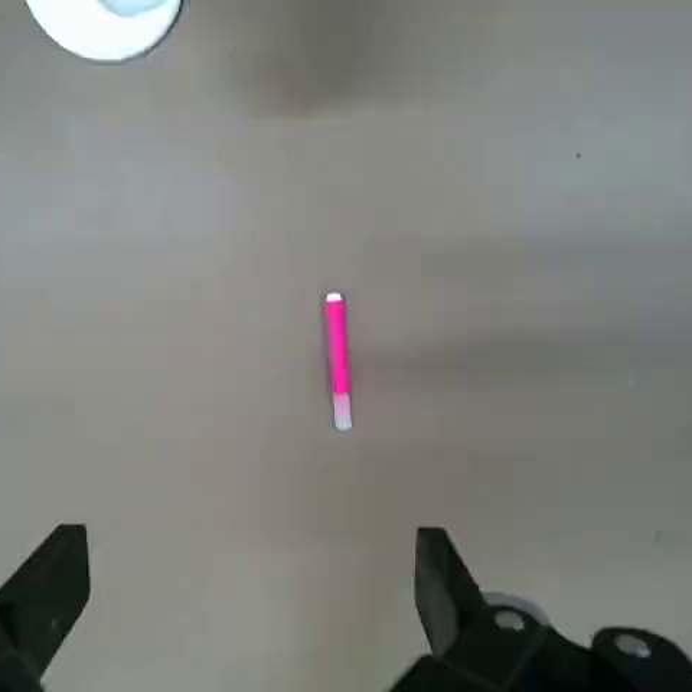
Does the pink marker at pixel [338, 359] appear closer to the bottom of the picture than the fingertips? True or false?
False
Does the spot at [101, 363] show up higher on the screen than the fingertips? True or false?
True
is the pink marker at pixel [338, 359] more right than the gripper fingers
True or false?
True
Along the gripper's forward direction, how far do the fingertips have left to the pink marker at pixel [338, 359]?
15 inches
